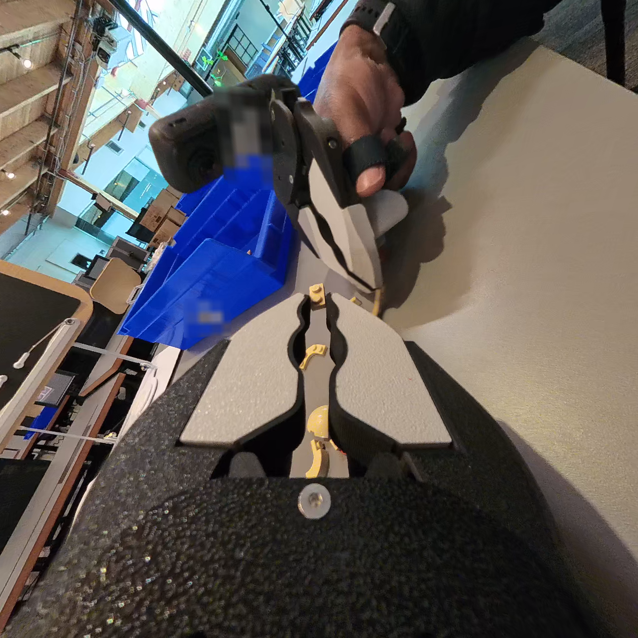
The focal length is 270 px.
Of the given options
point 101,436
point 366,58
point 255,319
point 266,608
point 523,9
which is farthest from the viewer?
point 101,436

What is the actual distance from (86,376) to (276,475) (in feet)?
8.24

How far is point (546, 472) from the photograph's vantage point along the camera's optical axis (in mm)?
104

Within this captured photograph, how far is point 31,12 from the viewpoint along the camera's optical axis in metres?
3.35

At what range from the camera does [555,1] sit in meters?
0.22

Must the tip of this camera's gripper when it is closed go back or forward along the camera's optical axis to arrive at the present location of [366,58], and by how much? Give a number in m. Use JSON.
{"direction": "forward", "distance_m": 0.040}

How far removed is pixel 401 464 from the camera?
6.1 centimetres

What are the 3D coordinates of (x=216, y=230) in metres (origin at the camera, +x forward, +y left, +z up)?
(0.489, 0.187, 0.162)

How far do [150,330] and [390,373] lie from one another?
1.413 feet

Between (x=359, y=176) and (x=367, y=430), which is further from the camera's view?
(x=359, y=176)

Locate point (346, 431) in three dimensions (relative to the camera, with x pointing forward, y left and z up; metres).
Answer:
(0.070, -0.007, -0.029)

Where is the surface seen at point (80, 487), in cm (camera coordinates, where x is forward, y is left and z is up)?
(140.7, 125.3, -88.4)

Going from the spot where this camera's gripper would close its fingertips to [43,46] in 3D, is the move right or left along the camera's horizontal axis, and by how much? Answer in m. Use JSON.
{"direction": "left", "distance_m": 4.041}

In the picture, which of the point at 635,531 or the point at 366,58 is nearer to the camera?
the point at 635,531

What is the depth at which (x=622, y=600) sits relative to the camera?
81 mm

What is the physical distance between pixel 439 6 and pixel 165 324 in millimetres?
441

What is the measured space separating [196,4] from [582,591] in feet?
22.72

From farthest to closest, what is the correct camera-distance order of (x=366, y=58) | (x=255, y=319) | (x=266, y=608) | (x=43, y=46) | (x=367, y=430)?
(x=43, y=46), (x=366, y=58), (x=255, y=319), (x=367, y=430), (x=266, y=608)

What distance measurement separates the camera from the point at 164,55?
1.10 metres

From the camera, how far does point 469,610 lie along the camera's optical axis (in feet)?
0.12

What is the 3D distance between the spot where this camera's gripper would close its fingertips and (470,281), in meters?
0.10

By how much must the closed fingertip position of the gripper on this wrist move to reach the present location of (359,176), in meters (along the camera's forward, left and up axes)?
(0.027, -0.026, 0.079)

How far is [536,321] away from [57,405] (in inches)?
99.01

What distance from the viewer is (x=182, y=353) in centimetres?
48.0

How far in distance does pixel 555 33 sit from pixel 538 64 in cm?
188.8

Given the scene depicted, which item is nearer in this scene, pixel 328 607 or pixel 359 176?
pixel 328 607

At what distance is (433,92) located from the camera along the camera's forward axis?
0.30 metres
